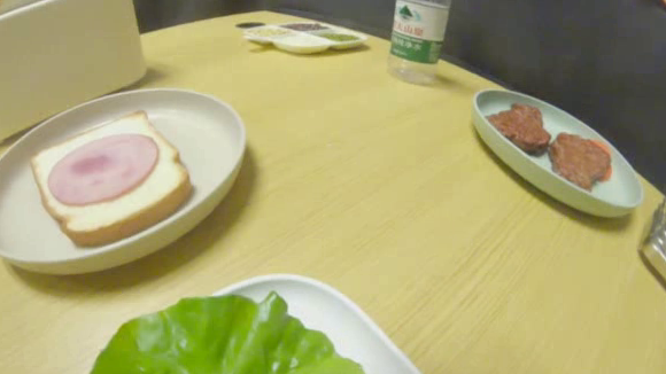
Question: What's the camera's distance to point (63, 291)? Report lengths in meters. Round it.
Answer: About 0.18 m from the camera.

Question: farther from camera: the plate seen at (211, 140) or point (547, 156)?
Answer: Point (547, 156) lies farther out.

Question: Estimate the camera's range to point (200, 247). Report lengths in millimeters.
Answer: The depth is 217 mm.

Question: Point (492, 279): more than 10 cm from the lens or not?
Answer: Yes

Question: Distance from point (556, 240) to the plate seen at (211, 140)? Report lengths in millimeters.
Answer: About 286 mm, straight-line.

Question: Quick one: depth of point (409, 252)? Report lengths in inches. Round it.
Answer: The depth is 9 in.

